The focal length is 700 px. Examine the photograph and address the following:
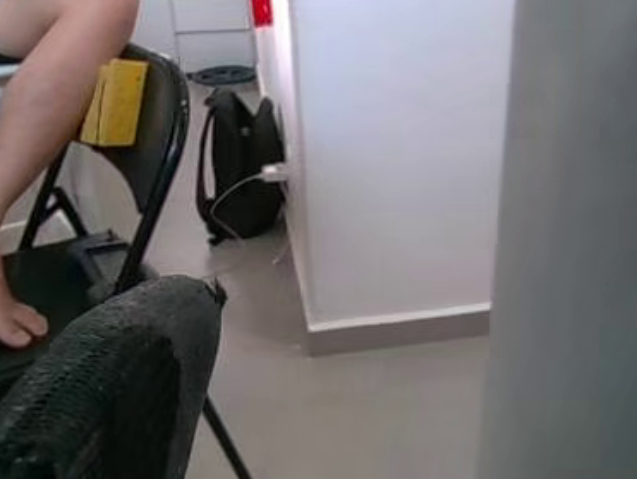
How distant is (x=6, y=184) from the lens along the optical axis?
89.1cm

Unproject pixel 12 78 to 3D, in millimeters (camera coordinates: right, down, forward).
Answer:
(-392, -208, 920)

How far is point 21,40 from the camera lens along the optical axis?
97.1 cm

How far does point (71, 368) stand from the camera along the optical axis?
0.073 meters

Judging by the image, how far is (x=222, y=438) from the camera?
1.033 metres

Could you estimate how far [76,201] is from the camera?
1.162 metres

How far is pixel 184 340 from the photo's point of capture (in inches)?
3.30

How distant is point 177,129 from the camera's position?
843 mm

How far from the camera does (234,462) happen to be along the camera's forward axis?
3.380 ft

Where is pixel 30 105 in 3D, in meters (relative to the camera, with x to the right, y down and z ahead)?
(-0.360, -0.168, 0.895)

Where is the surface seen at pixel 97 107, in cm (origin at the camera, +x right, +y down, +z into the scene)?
(-28.4, -17.1, 91.5)

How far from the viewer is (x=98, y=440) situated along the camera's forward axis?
0.070 metres
